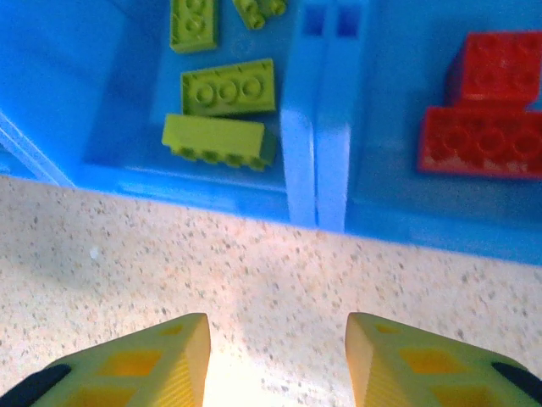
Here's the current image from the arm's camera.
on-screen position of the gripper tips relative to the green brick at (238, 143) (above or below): below
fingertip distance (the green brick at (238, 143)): 0.121 metres
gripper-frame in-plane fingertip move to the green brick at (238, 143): left: 0.021 metres, up: 0.021 metres
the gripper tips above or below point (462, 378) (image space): above
